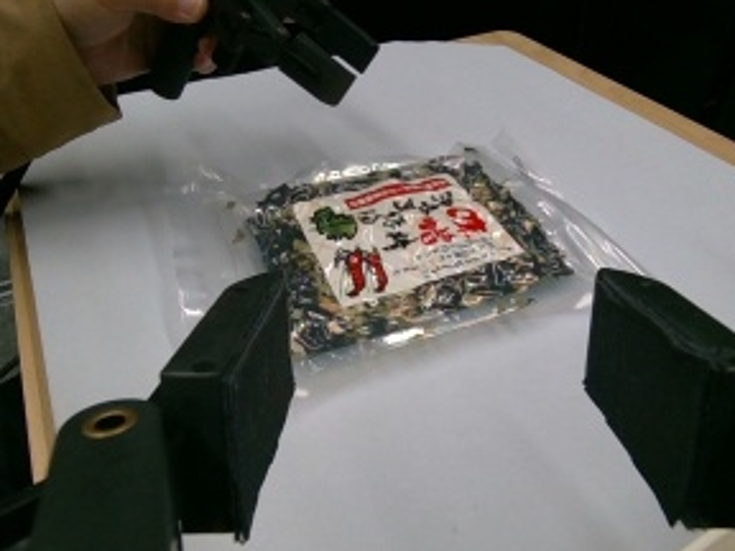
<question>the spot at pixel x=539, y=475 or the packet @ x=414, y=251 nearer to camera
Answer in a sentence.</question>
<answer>Comparing the spot at pixel x=539, y=475 with the packet @ x=414, y=251, the nearer to the camera is the spot at pixel x=539, y=475.</answer>
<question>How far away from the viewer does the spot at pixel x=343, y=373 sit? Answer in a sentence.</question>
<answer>From the lens, the spot at pixel x=343, y=373 is about 29.2 cm away.</answer>
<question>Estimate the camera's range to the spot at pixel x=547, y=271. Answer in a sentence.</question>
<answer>The camera is separated from the spot at pixel x=547, y=271 by 33.1 cm.</answer>
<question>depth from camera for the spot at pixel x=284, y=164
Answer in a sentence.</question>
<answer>The distance between the lens and the spot at pixel x=284, y=164 is 43.9 cm.</answer>
